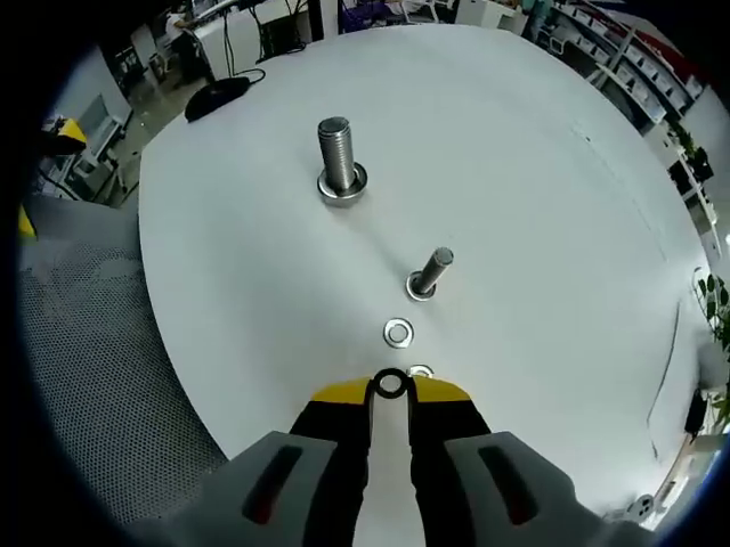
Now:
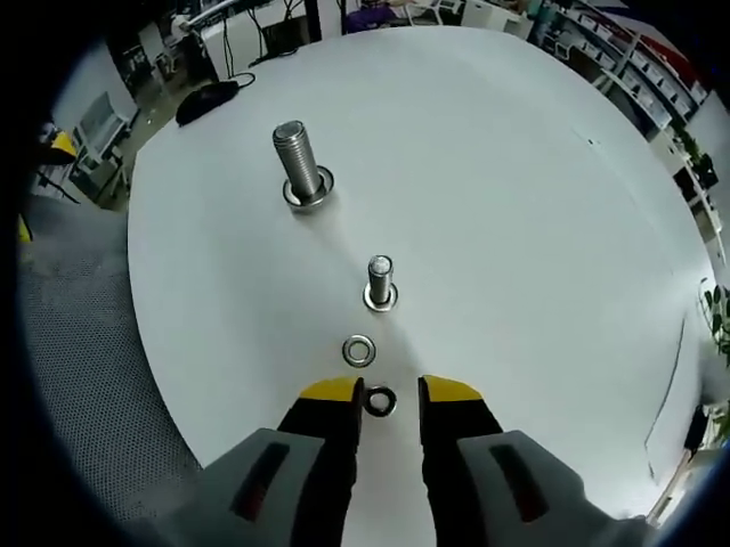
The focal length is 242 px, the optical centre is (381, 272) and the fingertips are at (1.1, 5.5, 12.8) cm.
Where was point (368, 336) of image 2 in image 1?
[408, 321]
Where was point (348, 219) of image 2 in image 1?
[381, 212]
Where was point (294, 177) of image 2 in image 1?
[333, 171]
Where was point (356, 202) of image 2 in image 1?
[387, 196]
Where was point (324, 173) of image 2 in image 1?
[357, 169]
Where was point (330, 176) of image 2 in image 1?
[363, 171]
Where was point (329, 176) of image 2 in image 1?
[362, 171]
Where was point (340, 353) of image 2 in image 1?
[380, 336]
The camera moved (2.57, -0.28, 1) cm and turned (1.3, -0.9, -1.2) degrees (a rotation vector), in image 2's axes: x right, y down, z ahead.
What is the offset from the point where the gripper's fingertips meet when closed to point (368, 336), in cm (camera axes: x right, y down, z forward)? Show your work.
In image 1: (408, 321)
Lens distortion: small
Corrected for the turn = (408, 321) rotated by (-1.3, 0.9, 1.2) degrees = (411, 327)
Shift in x = 411 - 368 = 43 px
Pixels from centre = 411 - 381 = 30 px
Depth = (focal length × move right - pixels from centre × move ahead) / shift = (242 × 2.57 - 30 × 1) / 43 = (621.94 - 30) / 43 = 591.94 / 43 = 13.8 cm
Right of the camera ≈ -0.7 cm
Down from the camera ≈ 3.8 cm
Offset = (right, down, depth) - fingertips = (-0.7, 3.8, 13.8) - (1.1, 5.5, 12.8) = (-1.8, -1.7, 1.0) cm
Between the fingers? maybe
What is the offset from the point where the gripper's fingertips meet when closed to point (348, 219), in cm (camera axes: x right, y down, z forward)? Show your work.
In image 1: (381, 212)
Lens distortion: small
Corrected for the turn = (381, 212) rotated by (-1.3, 0.9, 1.2) degrees = (386, 218)
Shift in x = 386 - 348 = 38 px
Pixels from centre = 386 - 381 = 5 px
Depth = (focal length × move right - pixels from centre × move ahead) / shift = (242 × 2.57 - 5 × 1) / 38 = (621.94 - 5) / 38 = 616.94 / 38 = 16.2 cm
Right of the camera ≈ -2.3 cm
Down from the camera ≈ -3.7 cm
Offset = (right, down, depth) - fingertips = (-2.3, -3.7, 16.2) - (1.1, 5.5, 12.8) = (-3.4, -9.2, 3.4) cm
Between the fingers? no
